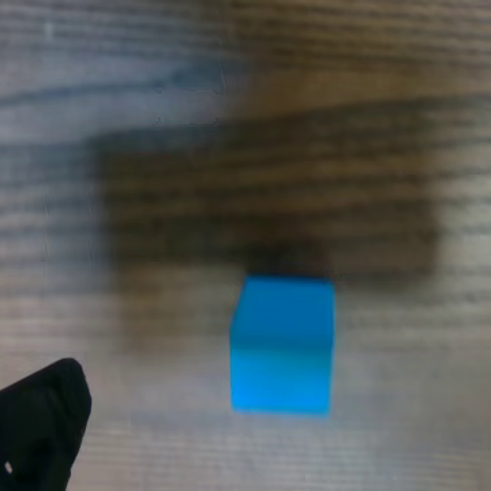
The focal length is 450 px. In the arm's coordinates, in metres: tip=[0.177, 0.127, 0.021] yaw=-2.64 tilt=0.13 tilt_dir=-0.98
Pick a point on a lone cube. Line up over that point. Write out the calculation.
Lone cube: at (283, 345)
Going straight down, the gripper lands at: (305, 361)
Error right in the image: about -0.006 m
Error up in the image: about 0.004 m
Image right, in the arm's axes = (cos(yaw), sin(yaw)) = (cos(-2.64), sin(-2.64)) = (-0.877, -0.481)
Image up, in the arm's axes = (-sin(yaw), cos(yaw)) = (0.481, -0.877)
Move = error right * image right + error up * image up = -0.006 * (-0.877, -0.481) + 0.004 * (0.481, -0.877) = (0.007, -0.001) m
Target = tip + move = (0.177, 0.127) + (0.007, -0.001) = (0.184, 0.126) m
Length of the move = sqrt(0.007^2 + (-0.001)^2) = 0.007 m
Lined up to begin with (within 0.02 m)? 0.007 < 0.02, so yes
